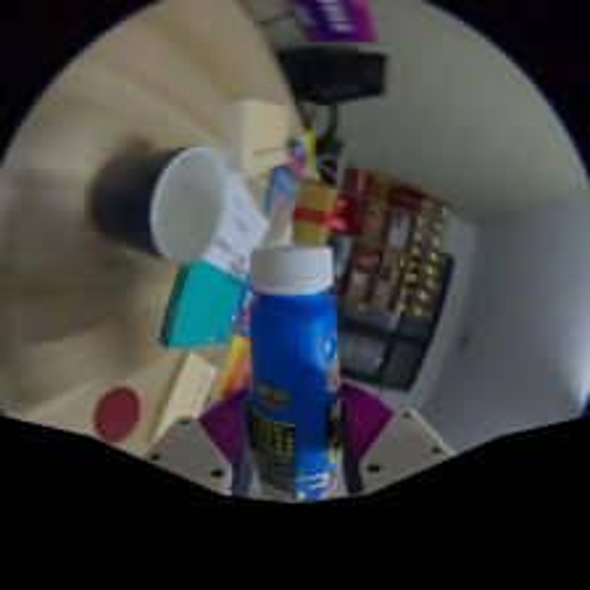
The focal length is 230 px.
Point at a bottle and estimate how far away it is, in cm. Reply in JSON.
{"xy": [291, 370], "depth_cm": 10.2}
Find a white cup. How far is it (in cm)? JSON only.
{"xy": [180, 198], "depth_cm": 12.2}
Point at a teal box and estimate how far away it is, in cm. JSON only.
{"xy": [201, 306], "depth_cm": 32.5}
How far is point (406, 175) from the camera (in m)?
2.45
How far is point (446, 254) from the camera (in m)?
2.96
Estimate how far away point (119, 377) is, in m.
0.19
